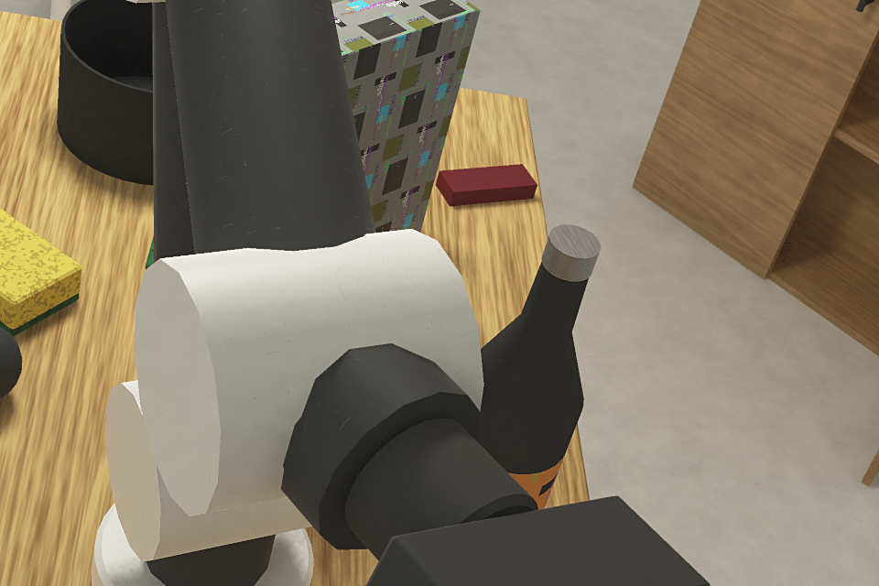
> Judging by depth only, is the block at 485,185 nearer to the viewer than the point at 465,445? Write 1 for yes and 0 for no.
0
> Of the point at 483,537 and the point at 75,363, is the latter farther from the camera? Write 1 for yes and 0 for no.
1
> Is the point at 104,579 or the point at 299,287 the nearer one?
the point at 299,287
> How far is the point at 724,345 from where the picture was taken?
2463 mm
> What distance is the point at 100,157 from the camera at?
1298 mm
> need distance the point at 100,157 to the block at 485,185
341 mm
